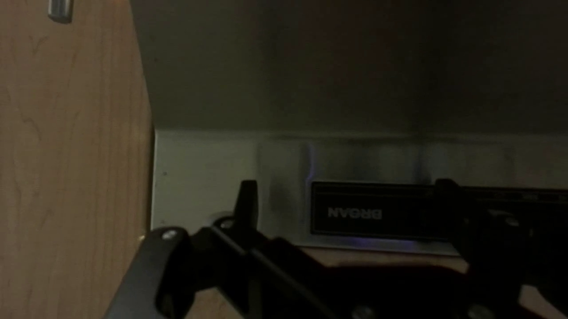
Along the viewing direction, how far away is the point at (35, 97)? Estimated at 22.3cm.
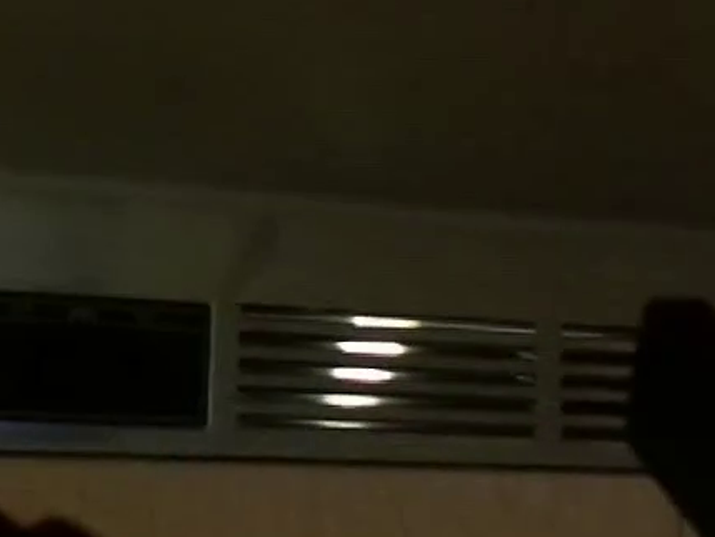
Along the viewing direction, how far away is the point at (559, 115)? Estimated at 30.0cm.
